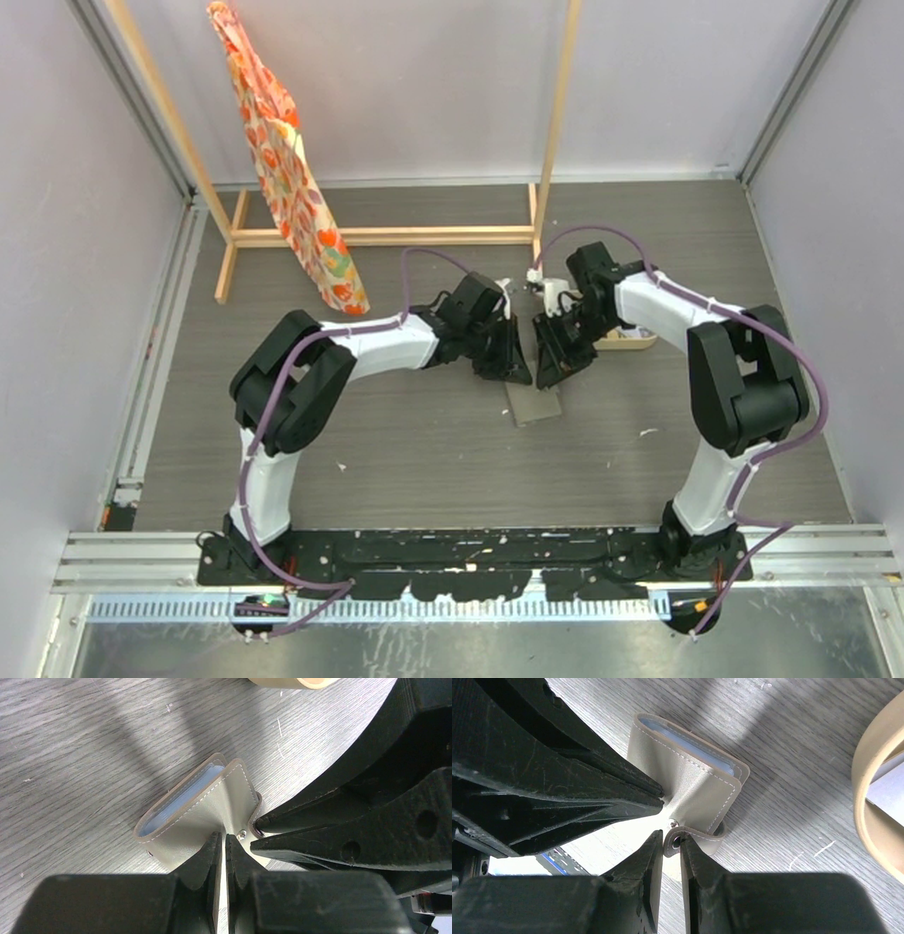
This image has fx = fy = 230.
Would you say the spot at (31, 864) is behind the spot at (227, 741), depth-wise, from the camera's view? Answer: No
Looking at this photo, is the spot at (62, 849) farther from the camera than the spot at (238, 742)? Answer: No
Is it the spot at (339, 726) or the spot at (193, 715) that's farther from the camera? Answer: I'd go with the spot at (339, 726).
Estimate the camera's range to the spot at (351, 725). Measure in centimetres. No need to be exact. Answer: It's roughly 26 cm from the lens.
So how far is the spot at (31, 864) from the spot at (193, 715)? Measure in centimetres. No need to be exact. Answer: Approximately 11 cm.
